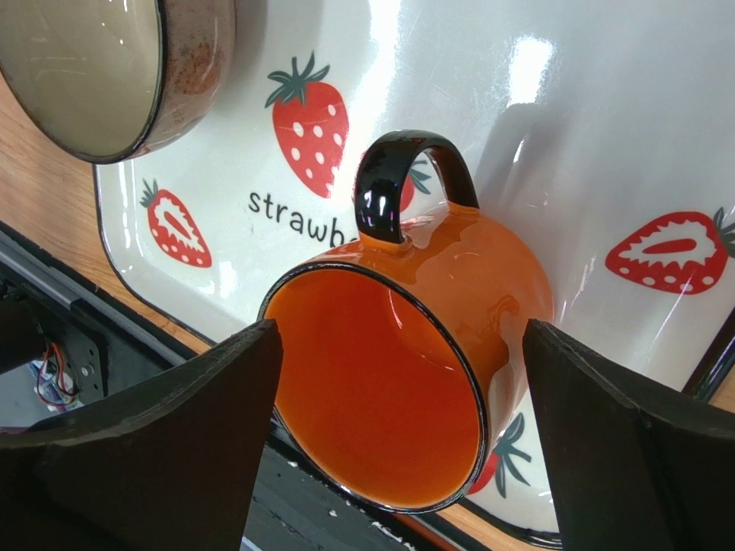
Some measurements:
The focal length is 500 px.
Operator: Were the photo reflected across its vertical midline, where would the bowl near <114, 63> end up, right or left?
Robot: Right
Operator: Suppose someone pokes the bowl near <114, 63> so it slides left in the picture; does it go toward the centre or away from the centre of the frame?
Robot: Away from the centre
